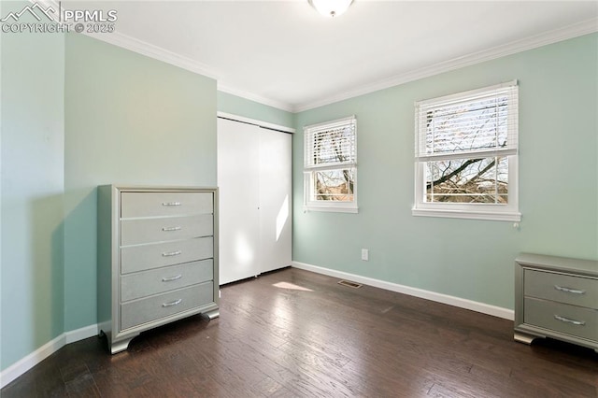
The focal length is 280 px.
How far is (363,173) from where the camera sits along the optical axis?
11.3ft

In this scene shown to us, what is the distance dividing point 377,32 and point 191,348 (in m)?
2.79

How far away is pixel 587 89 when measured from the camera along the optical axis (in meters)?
2.13

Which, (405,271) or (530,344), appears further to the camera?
(405,271)

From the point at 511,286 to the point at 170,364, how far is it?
2.78 metres

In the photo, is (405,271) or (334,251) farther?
(334,251)

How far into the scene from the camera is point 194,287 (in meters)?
2.36

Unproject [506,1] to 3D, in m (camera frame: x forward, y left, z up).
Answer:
(1.87, -1.39, 1.32)

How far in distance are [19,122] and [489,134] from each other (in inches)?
138

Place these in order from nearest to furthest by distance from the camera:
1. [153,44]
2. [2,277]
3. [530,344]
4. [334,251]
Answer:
[2,277] → [530,344] → [153,44] → [334,251]

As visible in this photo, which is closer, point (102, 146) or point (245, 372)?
point (245, 372)

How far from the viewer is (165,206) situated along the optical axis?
7.14 feet

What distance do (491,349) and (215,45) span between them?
3219mm

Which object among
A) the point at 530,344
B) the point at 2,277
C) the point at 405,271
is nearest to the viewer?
the point at 2,277

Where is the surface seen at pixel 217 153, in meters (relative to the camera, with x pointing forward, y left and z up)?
(3.16, 0.92, 0.51)

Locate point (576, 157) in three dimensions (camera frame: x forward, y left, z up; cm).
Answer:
(217, -214, 32)

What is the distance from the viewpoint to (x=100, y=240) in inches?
83.9

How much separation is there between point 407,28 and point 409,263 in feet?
7.35

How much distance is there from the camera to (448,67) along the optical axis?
276 cm

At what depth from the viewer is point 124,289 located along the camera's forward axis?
6.52 feet

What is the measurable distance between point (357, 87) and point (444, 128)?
45.0 inches

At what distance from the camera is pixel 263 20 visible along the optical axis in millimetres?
2078

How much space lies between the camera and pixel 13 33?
165 centimetres
